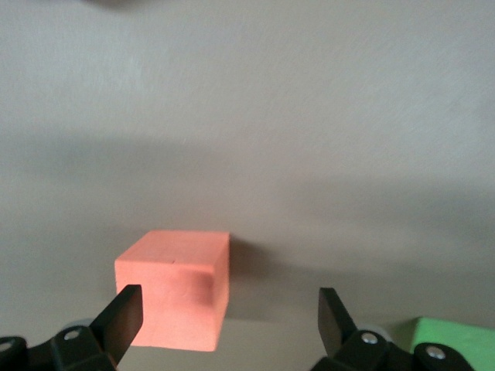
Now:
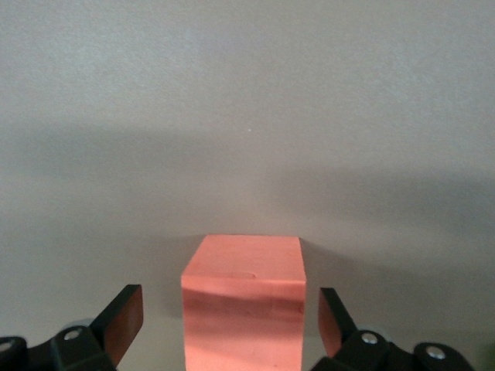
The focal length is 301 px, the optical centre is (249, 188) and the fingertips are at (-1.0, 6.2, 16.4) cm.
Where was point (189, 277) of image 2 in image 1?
[121, 262]
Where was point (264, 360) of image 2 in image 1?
[184, 334]
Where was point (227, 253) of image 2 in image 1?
[161, 244]
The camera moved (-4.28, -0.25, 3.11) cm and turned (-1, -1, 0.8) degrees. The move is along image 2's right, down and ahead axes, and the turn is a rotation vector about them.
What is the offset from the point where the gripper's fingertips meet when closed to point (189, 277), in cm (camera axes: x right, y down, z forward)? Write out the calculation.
Same point in image 1: (121, 262)
Lens distortion: small
Without the rotation = (121, 262) rotated by (1, 1, -0.8) degrees = (129, 258)
Parallax in x = 129 - 189 = -60 px
Pixels from centre = 129 - 249 = -120 px
Depth = (focal length · move right - pixels from centre · move ahead) / parallax = (301 · (-4.28) - (-120) · 3.11) / (-60) = (-1288.28 - (-373.2)) / (-60) = -915.08 / (-60) = 15.3 cm
Right of the camera = (x - centre x) · depth / focal length = (189 - 249) · 15.3 / 301 = -3.0 cm
Down from the camera = (y - centre y) · depth / focal length = (277 - 188) · 15.3 / 301 = 4.5 cm
From the fingertips = (right, down, depth) - fingertips = (-3.0, 4.5, 15.3) - (-1.0, 6.2, 16.4) = (-2.0, -1.7, -1.1) cm
Would closing now pinch that exact spot? no
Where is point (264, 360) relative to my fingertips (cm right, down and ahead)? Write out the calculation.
Same point in image 1: (184, 334)
Lens distortion: small
Without the rotation = (184, 334) rotated by (1, 1, -0.8) degrees = (192, 328)
Parallax in x = 192 - 264 = -72 px
Pixels from centre = 192 - 249 = -57 px
Depth = (focal length · move right - pixels from centre · move ahead) / parallax = (301 · (-4.28) - (-57) · 3.11) / (-72) = (-1288.28 - (-177.27)) / (-72) = -1111.01 / (-72) = 15.4 cm
Right of the camera = (x - centre x) · depth / focal length = (264 - 249) · 15.4 / 301 = 0.8 cm
Down from the camera = (y - centre y) · depth / focal length = (360 - 188) · 15.4 / 301 = 8.8 cm
From the fingertips = (right, down, depth) - fingertips = (0.8, 8.8, 15.4) - (-1.0, 6.2, 16.4) = (1.8, 2.6, -1.0) cm
Would closing now pinch that exact spot? no
